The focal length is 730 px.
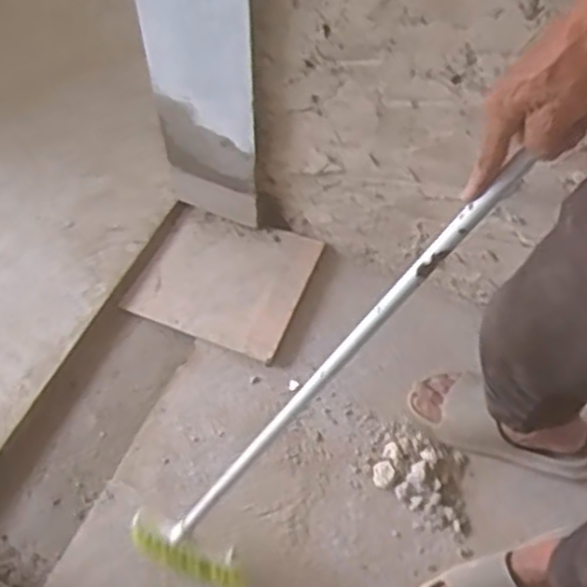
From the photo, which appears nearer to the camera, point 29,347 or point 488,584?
point 488,584

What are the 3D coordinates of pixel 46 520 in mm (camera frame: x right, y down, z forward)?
(-374, 343, 1086)

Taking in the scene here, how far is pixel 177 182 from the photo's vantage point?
4.200 ft

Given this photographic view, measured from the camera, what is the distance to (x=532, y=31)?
2.601 ft

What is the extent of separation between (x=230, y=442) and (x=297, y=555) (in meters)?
0.194

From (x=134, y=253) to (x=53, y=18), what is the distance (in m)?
0.614

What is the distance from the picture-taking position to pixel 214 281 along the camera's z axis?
126.4 centimetres

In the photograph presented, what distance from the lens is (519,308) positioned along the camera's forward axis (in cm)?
66.2

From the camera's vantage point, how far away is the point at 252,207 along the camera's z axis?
126.4cm

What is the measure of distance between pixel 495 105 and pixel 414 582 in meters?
0.739

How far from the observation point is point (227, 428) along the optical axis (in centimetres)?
115.2

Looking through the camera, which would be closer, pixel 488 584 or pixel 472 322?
pixel 488 584

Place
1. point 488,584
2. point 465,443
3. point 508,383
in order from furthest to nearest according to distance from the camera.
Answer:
1. point 465,443
2. point 488,584
3. point 508,383

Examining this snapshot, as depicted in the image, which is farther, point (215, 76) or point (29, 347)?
point (29, 347)

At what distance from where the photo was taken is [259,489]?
1.102 meters

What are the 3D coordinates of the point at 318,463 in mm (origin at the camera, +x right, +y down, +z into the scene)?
(36, 255, 1120)

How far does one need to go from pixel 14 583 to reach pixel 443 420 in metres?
0.667

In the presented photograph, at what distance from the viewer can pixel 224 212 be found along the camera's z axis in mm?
1301

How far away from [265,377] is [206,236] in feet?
0.929

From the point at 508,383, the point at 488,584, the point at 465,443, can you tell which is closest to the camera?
the point at 508,383

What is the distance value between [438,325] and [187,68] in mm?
566

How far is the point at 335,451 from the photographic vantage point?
3.714 ft

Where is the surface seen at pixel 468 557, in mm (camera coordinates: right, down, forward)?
(241, 369, 1066)
